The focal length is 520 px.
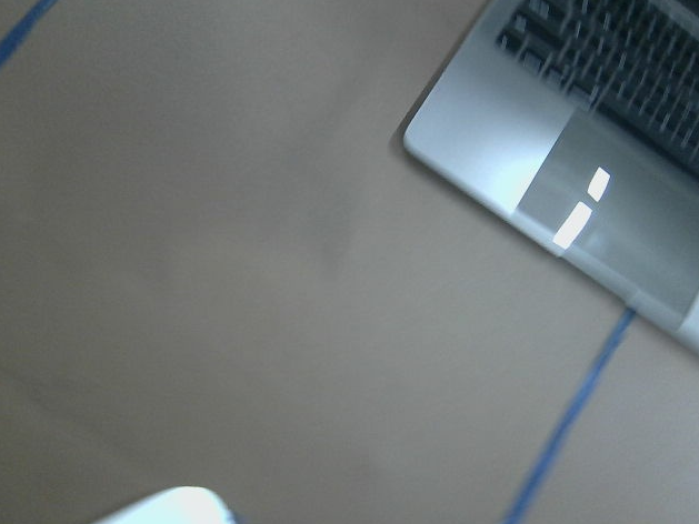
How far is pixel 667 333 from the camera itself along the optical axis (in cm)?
34.0

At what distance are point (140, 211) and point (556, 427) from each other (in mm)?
284

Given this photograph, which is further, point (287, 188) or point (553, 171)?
point (553, 171)

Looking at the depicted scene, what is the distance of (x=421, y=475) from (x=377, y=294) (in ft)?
0.365

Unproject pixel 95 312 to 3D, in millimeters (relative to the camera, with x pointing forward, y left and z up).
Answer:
(289, 142, -28)

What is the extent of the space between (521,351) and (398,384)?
3.22 inches

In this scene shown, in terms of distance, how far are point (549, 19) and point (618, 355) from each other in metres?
0.226

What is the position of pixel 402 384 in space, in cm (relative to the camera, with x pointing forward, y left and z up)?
(31.1, -3.2, -7.4)

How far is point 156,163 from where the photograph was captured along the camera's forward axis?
300mm

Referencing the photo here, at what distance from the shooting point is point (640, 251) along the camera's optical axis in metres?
0.337

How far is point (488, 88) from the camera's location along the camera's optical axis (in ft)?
1.089

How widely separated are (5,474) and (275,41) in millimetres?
288

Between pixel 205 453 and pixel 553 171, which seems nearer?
pixel 205 453

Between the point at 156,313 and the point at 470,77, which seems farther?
the point at 470,77

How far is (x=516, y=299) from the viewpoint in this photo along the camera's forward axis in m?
0.326

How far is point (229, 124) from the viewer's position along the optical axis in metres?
0.308

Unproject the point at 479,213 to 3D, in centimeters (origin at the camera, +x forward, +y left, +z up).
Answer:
(32.7, -8.2, 3.1)

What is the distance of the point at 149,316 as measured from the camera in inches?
11.53

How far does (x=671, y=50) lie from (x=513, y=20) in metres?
0.115

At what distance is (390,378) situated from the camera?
311 millimetres

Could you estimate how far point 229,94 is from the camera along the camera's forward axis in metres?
0.309
